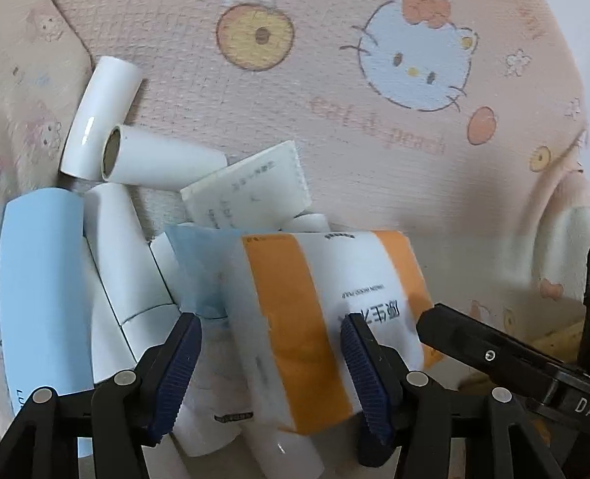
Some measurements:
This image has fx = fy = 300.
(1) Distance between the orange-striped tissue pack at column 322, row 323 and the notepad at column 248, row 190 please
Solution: Roughly 17.2 cm.
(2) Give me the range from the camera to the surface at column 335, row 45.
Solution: Roughly 24.1 cm.
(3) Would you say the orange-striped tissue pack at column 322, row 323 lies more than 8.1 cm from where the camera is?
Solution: Yes.
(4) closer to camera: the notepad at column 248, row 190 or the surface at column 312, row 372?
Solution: The surface at column 312, row 372.
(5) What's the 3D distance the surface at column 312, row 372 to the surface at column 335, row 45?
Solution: Roughly 26.9 cm.
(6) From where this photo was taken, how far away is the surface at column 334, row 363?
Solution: Roughly 12.0 cm.
